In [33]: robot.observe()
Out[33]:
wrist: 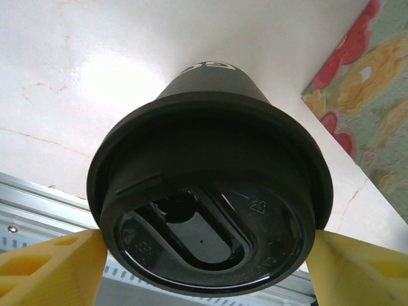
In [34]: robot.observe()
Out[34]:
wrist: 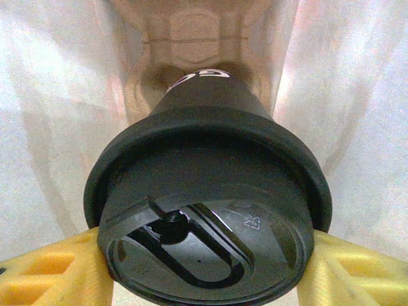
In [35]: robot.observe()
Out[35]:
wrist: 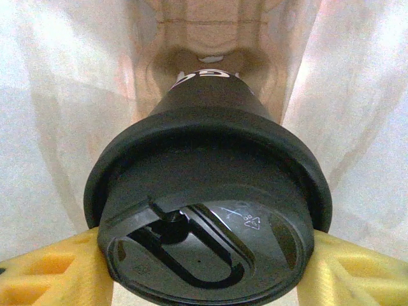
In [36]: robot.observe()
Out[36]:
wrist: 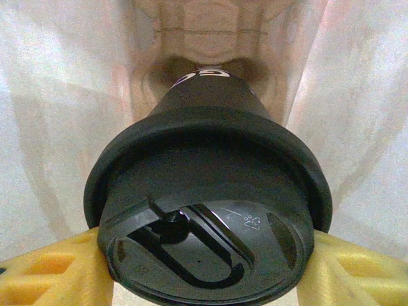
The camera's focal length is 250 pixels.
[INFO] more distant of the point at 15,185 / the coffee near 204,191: the point at 15,185
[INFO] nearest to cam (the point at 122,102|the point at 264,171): the point at 264,171
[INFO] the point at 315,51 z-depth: 19.6 cm
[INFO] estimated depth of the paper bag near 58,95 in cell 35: 22.9 cm
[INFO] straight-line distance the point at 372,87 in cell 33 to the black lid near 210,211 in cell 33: 10.0 cm
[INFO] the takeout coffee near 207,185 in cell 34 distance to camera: 6.4 cm
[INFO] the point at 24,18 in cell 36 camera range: 18.3 cm
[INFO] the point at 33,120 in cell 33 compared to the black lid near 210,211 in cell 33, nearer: the black lid near 210,211 in cell 33
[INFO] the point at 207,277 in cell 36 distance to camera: 8.3 cm
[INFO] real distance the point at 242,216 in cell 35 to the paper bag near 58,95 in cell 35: 22.7 cm
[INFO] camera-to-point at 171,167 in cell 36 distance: 7.2 cm
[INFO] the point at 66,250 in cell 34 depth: 7.3 cm
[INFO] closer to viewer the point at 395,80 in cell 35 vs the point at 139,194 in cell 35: the point at 139,194 in cell 35
